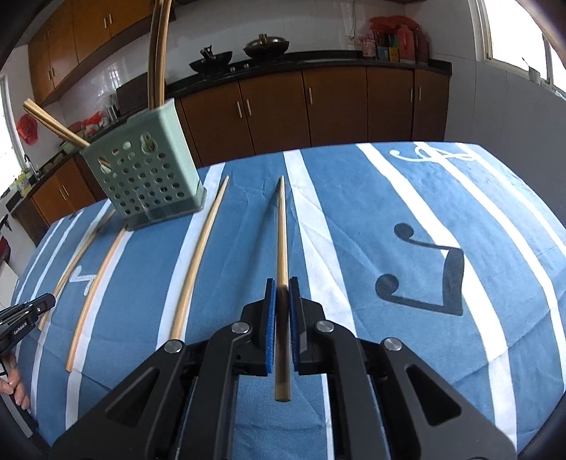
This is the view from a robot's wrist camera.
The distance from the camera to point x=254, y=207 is 26 centimetres.
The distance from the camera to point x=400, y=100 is 114 centimetres.
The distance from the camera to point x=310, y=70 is 102 centimetres.
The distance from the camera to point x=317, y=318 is 9 centimetres.
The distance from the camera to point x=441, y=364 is 10 centimetres.
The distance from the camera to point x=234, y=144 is 132 centimetres.
